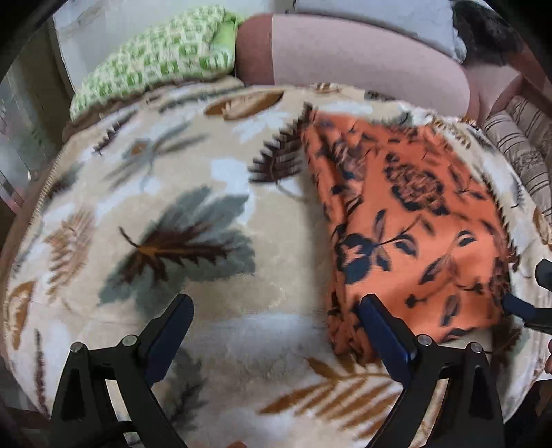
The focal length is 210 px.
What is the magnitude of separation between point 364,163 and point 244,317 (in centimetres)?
16.3

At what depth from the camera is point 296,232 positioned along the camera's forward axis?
191 millimetres

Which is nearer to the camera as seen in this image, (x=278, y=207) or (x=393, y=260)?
(x=393, y=260)

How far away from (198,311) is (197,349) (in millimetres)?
31

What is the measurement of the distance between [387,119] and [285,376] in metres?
0.43

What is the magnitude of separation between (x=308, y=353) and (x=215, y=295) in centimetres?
8.4

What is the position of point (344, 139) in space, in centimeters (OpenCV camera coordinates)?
(6.8, -9.6, 18.5)

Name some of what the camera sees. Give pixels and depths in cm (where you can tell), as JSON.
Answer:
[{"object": "orange cloth", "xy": [414, 221], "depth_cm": 14.3}, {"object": "green-checked pillow", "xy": [162, 59]}, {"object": "pinkish bolster", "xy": [362, 59]}, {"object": "leaf-patterned blanket", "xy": [193, 262], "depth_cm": 17.5}]

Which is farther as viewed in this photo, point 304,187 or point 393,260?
point 304,187

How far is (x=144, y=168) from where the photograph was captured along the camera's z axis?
0.24 meters

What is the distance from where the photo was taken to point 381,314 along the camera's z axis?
0.09 m

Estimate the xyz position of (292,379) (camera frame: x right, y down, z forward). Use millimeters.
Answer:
(12, 99, 124)

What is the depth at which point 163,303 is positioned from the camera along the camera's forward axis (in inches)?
6.01

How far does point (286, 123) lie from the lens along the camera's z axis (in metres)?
0.29

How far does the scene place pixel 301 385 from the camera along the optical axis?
121mm

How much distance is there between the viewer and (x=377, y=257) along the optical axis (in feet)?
0.42

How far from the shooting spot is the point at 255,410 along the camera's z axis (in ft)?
0.36

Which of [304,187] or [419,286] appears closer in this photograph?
[419,286]
